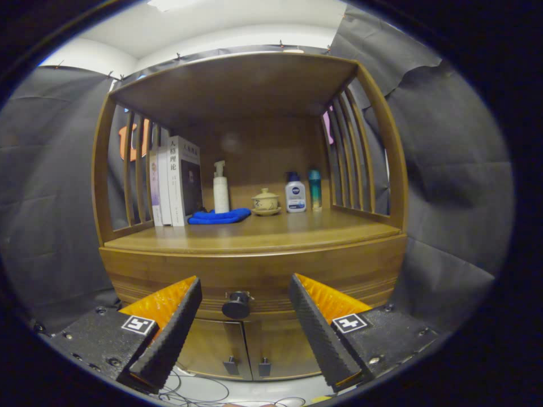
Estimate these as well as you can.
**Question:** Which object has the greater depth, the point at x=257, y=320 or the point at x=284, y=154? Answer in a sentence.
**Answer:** The point at x=284, y=154 is more distant.

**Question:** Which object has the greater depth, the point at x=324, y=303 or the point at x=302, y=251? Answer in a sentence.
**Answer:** The point at x=302, y=251 is more distant.

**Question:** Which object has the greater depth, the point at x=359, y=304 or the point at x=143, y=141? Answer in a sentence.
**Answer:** The point at x=143, y=141 is more distant.

